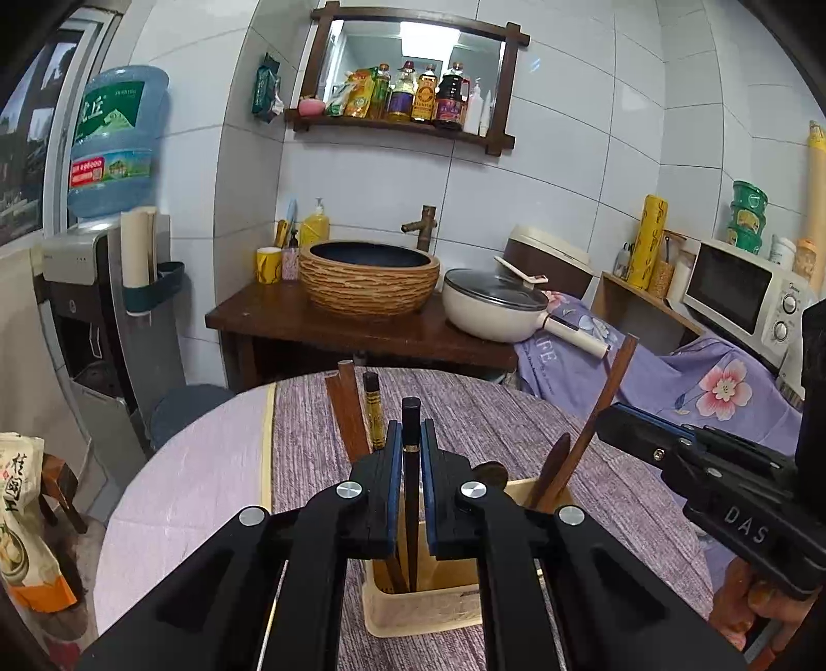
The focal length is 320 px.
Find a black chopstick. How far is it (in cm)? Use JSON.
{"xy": [411, 429], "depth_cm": 11.8}
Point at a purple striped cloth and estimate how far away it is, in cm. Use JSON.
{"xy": [486, 408], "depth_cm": 52.6}
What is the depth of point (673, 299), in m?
0.786
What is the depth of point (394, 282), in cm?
70.3
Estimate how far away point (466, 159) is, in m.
0.930
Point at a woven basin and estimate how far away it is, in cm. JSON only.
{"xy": [369, 278], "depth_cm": 68.2}
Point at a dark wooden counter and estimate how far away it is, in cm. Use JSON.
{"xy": [320, 330], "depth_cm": 69.9}
